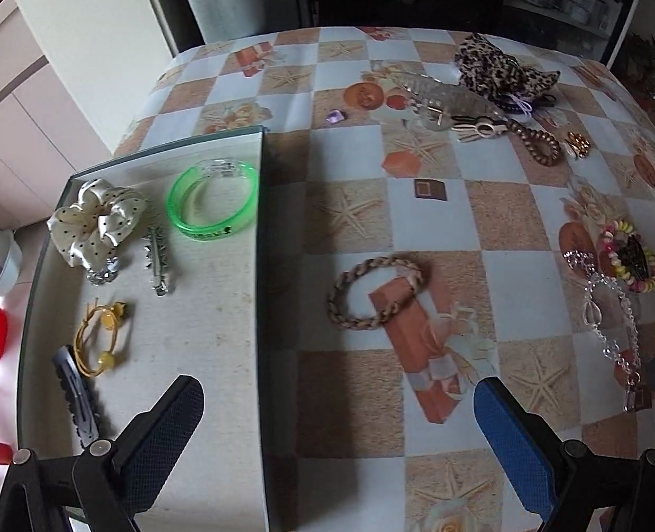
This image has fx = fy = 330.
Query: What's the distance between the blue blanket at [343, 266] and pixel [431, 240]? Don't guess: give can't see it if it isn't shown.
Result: can't see it
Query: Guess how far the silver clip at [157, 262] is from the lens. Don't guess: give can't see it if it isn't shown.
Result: About 21.6cm
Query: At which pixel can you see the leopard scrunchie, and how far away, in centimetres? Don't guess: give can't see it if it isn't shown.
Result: [499, 64], 25.8cm
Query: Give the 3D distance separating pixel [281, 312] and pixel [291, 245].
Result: About 4.9cm
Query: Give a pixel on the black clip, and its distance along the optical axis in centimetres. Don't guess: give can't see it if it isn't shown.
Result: [78, 400], 17.4cm
